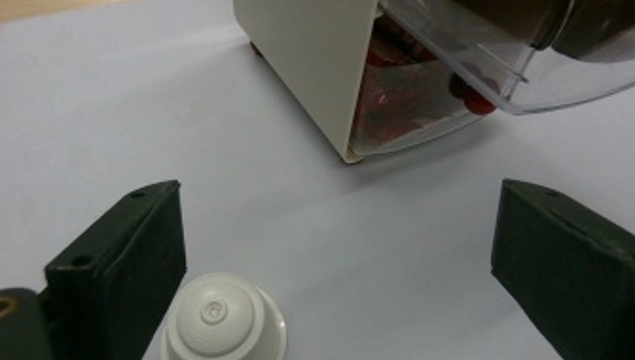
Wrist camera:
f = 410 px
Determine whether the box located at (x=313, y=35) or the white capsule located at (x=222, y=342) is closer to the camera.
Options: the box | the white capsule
the white capsule
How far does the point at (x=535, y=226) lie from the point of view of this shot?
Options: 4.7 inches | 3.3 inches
3.3 inches
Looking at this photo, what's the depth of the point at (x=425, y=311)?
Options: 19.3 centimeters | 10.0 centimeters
19.3 centimeters
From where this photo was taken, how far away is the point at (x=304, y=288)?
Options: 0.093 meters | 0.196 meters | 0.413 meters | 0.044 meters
0.196 meters
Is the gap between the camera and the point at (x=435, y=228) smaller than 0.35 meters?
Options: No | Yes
Yes
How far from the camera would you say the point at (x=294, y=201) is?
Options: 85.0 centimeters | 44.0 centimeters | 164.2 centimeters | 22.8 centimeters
22.8 centimeters
